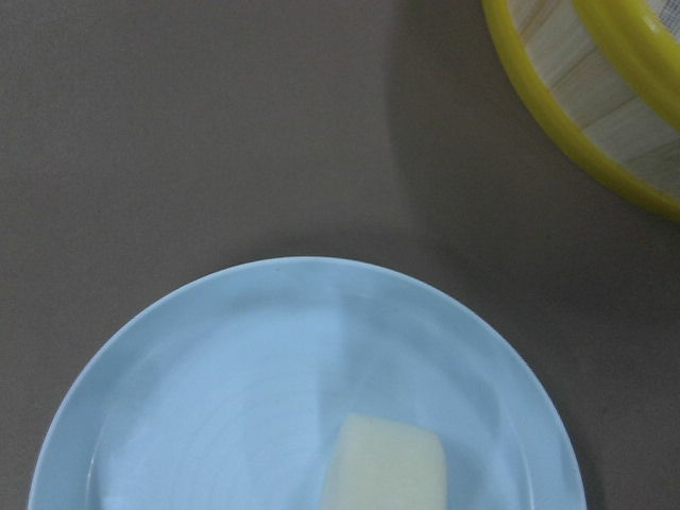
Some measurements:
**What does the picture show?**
A light blue plate holding a pale, blocky object sits on a grey-brown surface, with part of a yellow-rimmed round container at the top right.

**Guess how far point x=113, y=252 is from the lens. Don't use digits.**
nineteen centimetres

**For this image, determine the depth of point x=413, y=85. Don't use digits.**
nineteen centimetres

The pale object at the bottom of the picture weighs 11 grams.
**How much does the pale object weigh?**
11 grams

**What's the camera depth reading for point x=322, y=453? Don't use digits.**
eighteen centimetres

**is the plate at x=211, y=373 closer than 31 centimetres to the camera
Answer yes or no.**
yes

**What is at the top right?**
Part of a yellow-rimmed round container

